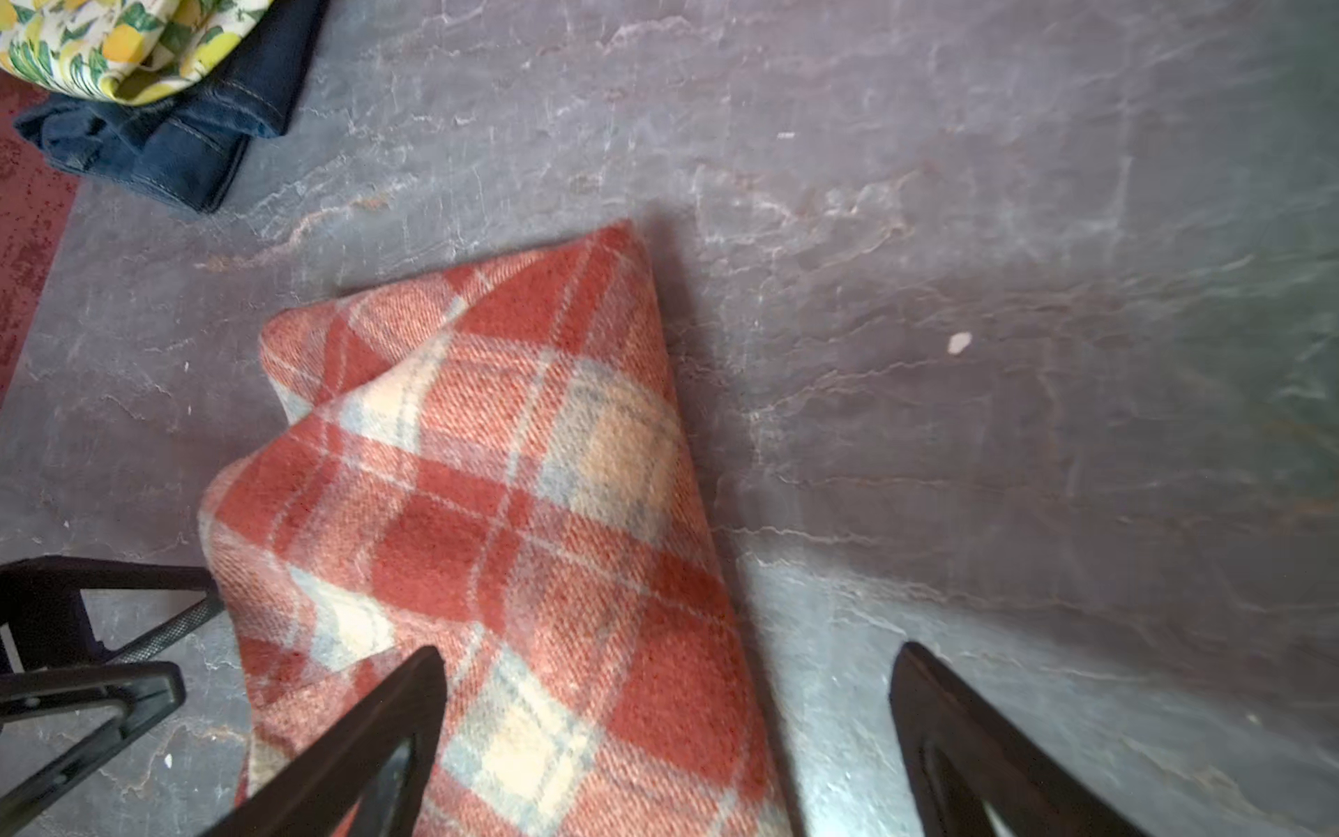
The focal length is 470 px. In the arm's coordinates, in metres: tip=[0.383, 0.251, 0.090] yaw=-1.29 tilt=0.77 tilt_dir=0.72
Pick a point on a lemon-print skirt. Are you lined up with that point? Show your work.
Lemon-print skirt: at (114, 50)
Spot straight below the gripper: (722, 620)
Error right in the image ~ -0.289 m
Error up in the image ~ 0.246 m
Image right, in the arm's axes = (cos(yaw), sin(yaw)) = (cos(-1.29), sin(-1.29)) = (0.277, -0.961)
Image up, in the arm's axes = (-sin(yaw), cos(yaw)) = (0.961, 0.277)
Move = error right * image right + error up * image up = -0.289 * (0.277, -0.961) + 0.246 * (0.961, 0.277) = (0.156, 0.346) m
Goal = tip + move = (0.383, 0.251) + (0.156, 0.346) = (0.539, 0.597) m
Distance to move = sqrt(0.156**2 + 0.346**2) = 0.380 m
Lined up (within 0.02 m)? 0.380 >= 0.02, so no
